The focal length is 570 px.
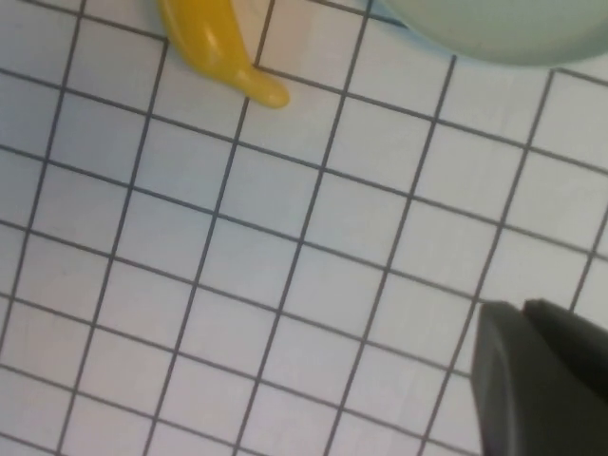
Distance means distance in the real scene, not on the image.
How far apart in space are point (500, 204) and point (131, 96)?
0.667 ft

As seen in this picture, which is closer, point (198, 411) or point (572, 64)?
point (572, 64)

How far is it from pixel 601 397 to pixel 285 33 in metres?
0.259

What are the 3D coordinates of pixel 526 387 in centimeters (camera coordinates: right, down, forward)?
(3.3, 2.2, 8.2)

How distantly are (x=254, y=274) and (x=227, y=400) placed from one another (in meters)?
0.074

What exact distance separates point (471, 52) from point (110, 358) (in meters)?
0.253

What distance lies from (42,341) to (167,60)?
0.560 ft

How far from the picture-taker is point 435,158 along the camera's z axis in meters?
0.301

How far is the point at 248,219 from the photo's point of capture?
1.014 feet

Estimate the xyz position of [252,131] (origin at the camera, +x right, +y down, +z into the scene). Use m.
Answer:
(-0.023, -0.055, 0.304)

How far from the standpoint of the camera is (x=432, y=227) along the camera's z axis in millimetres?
305

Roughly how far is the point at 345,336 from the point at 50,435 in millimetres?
178

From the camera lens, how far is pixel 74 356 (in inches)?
12.76

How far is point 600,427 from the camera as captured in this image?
7.0cm

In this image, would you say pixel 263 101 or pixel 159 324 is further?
pixel 159 324

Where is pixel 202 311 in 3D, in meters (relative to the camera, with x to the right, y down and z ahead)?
(-0.052, 0.043, 0.318)

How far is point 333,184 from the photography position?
30.5cm

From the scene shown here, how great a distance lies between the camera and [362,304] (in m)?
0.311

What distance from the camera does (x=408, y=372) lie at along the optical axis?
317 mm

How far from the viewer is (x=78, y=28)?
0.304 m
